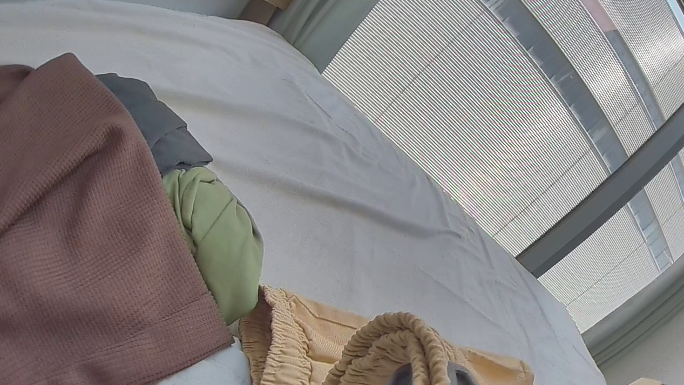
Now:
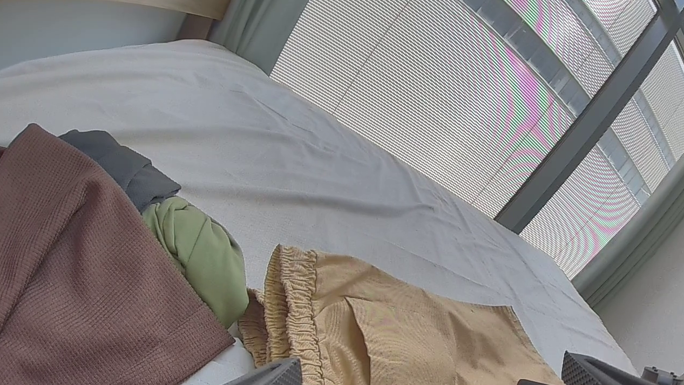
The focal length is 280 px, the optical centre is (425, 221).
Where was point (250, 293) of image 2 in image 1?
[264, 290]
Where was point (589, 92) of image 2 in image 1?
[626, 147]
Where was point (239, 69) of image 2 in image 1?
[293, 61]
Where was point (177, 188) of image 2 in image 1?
[208, 159]
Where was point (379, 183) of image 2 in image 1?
[409, 202]
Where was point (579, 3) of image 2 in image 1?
[629, 56]
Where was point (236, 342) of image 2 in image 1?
[234, 343]
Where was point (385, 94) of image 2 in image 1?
[427, 116]
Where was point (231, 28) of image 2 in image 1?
[293, 20]
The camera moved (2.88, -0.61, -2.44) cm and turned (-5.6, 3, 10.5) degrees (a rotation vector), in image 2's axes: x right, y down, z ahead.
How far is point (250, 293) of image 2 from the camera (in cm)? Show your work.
Same point in image 1: (264, 290)
Lens distortion: too large to triangulate
Estimated depth ~ 21.2 cm
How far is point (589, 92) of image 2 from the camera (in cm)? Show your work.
Same point in image 1: (626, 147)
Lens distortion: too large to triangulate
Estimated depth ~ 128.1 cm
